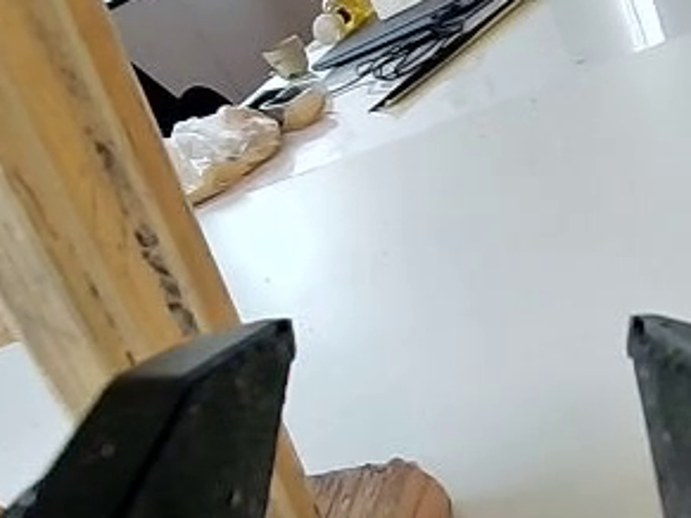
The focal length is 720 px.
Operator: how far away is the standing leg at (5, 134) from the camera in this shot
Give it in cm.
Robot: It's 12.2 cm away.
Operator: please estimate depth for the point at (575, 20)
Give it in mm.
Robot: The point at (575, 20) sits about 566 mm away.
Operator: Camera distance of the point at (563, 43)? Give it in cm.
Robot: Looks like 52.8 cm.
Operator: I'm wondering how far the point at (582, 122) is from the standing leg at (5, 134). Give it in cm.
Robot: It's about 33.3 cm.
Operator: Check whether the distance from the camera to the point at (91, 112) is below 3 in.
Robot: No.
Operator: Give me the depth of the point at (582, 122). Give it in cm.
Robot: The point at (582, 122) sits about 39.3 cm away.
